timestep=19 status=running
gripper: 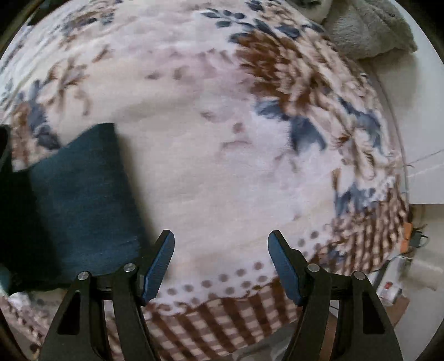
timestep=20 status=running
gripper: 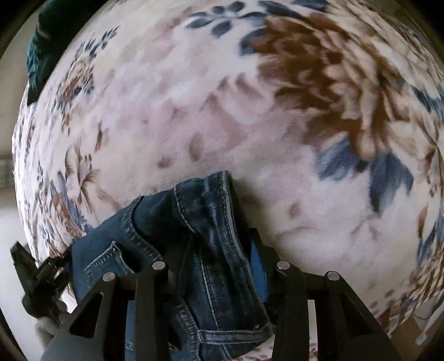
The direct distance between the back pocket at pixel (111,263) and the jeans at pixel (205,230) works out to 3.6 in.
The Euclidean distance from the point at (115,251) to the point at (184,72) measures 6.5 in.
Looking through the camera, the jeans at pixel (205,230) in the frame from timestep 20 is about 4.5 in away.
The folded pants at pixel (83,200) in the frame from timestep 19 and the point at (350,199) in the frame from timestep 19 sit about 13.9 in from each other.
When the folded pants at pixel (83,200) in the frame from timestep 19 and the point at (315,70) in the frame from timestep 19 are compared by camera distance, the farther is the point at (315,70) in the frame from timestep 19.
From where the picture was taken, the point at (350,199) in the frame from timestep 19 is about 8.6 in away.
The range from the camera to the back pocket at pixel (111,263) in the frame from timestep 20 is 4.6 in.
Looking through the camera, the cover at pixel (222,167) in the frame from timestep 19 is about 6.8 in away.
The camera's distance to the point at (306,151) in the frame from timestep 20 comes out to 4.4 in.
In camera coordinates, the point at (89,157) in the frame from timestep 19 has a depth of 4.9 in.
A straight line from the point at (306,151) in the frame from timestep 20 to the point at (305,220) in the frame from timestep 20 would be 2.0 in long.
